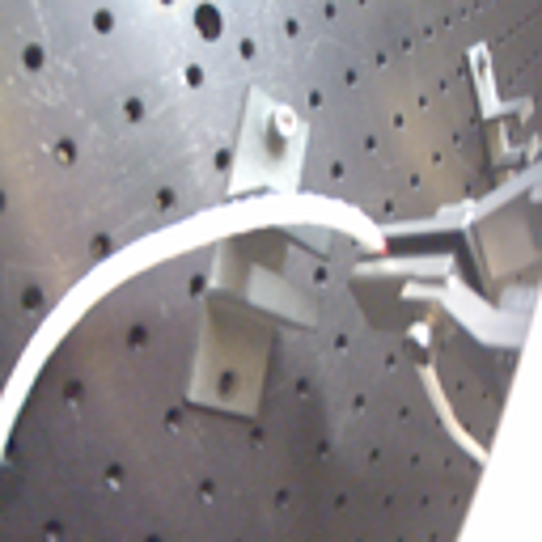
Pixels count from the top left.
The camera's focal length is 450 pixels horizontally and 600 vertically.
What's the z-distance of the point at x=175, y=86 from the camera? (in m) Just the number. 0.140
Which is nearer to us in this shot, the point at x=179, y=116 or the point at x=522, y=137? point at x=179, y=116
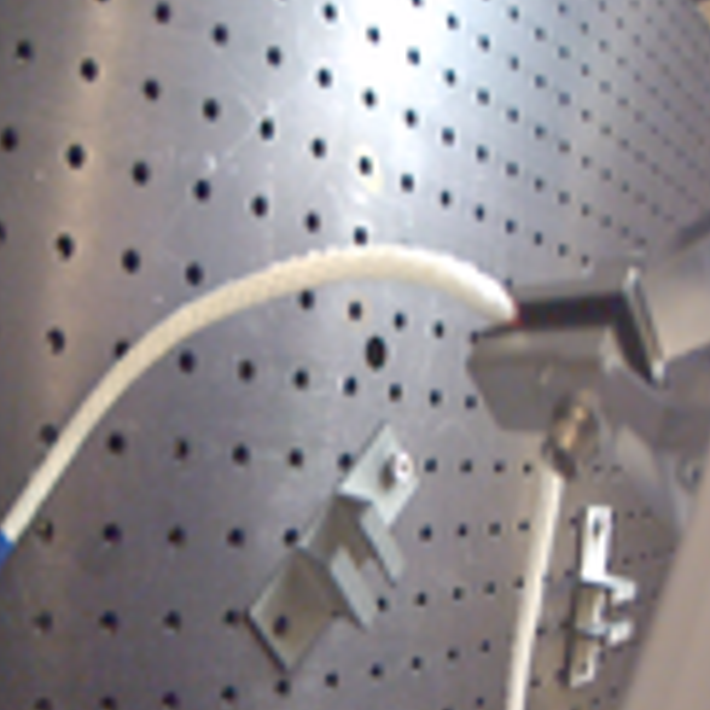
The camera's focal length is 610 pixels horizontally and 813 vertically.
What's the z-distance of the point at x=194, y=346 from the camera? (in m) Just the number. 0.216
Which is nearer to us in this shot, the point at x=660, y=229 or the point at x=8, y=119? point at x=8, y=119
